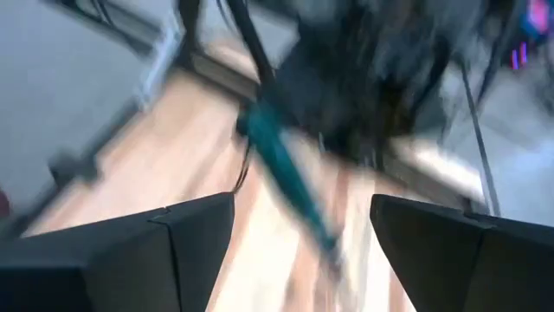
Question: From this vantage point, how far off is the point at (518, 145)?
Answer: 2.920 metres

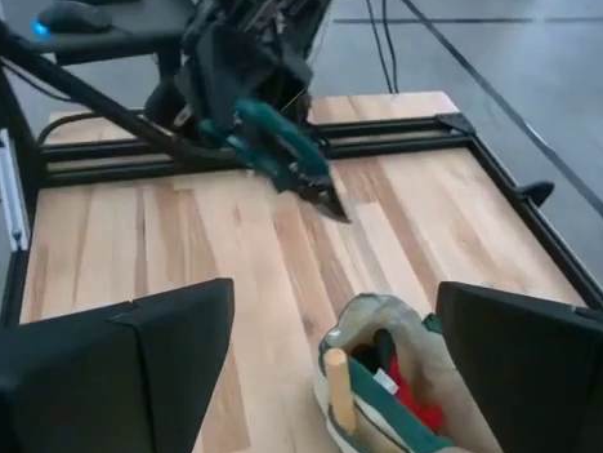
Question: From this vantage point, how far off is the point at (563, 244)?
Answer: 0.638 metres

